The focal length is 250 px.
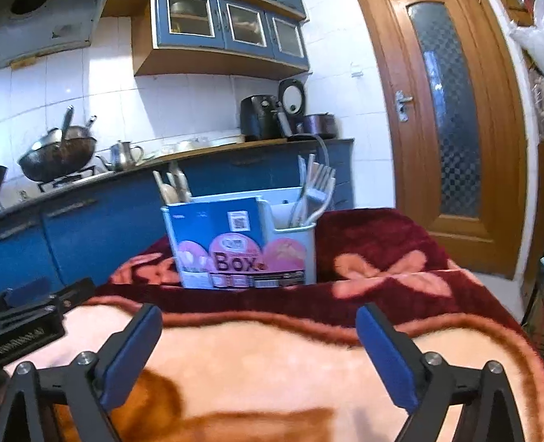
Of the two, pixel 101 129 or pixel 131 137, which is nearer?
pixel 101 129

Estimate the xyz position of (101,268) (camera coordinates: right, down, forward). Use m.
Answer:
(-0.483, 0.129, 0.591)

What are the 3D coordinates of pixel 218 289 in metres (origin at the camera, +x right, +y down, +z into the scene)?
(-0.069, 0.089, 0.314)

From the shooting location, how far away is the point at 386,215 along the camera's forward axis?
49.7 cm

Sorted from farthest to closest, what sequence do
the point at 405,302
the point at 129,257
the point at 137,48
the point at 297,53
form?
the point at 297,53
the point at 137,48
the point at 129,257
the point at 405,302

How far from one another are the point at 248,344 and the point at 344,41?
5.719 feet

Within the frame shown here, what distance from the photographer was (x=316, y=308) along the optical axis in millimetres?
246

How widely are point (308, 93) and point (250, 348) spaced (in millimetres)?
1748

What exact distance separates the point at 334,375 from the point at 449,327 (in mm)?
118

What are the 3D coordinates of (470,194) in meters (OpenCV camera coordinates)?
(1.100, -0.162, 1.076)

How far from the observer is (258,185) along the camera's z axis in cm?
100.5

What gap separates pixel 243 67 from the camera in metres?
1.309

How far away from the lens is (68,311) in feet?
0.418

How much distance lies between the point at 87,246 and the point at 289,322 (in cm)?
61.9

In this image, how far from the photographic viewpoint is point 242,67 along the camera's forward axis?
4.332 ft

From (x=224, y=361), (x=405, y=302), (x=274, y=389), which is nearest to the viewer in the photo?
(x=274, y=389)

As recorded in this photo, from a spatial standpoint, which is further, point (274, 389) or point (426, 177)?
point (426, 177)

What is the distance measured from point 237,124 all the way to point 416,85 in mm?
1109

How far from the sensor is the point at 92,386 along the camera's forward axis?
0.049 m

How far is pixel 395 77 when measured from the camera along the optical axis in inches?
45.57

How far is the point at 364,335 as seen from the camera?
4.00 inches

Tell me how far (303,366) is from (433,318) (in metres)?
0.132

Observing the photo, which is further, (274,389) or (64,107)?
(64,107)
